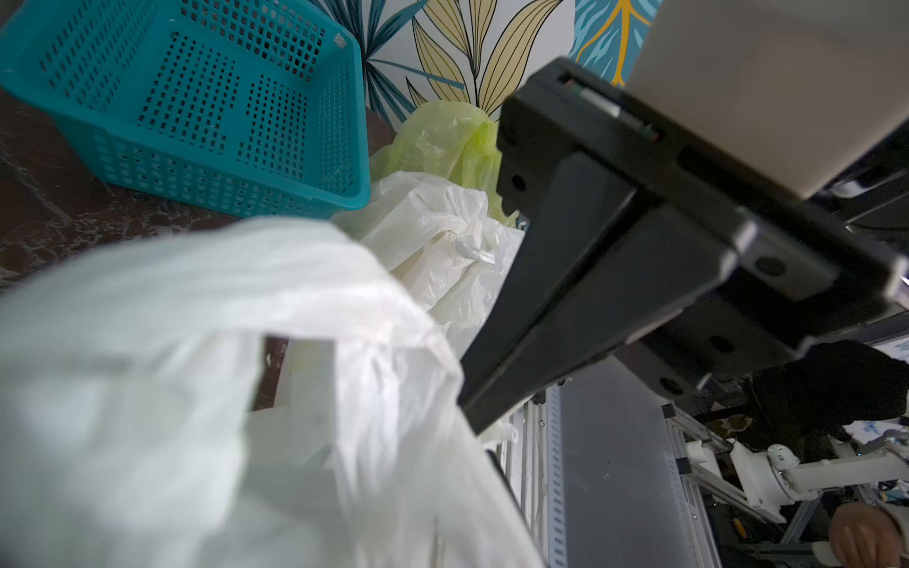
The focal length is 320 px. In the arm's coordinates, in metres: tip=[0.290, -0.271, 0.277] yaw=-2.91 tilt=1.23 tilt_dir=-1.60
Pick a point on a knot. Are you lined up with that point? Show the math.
Knot: at (464, 246)
Where the gripper would land if lowered vertically: (263, 522)
Error right in the picture: about 0.092 m
Error up in the picture: about 0.223 m
Picture right, in the arm's axes = (cos(yaw), sin(yaw)) = (cos(-2.91), sin(-2.91)) = (-0.973, -0.230)
Picture up, in the arm's axes = (-sin(yaw), cos(yaw)) = (0.230, -0.973)
Move = error right * picture right + error up * picture up = 0.092 * (-0.973, -0.230) + 0.223 * (0.230, -0.973) = (-0.038, -0.238) m
Goal = tip + move = (0.290, -0.271) + (-0.038, -0.238) = (0.252, -0.509) m
Distance to move = sqrt((-0.038)^2 + (-0.238)^2) = 0.241 m
Lined up (within 0.02 m)? 0.241 >= 0.02, so no
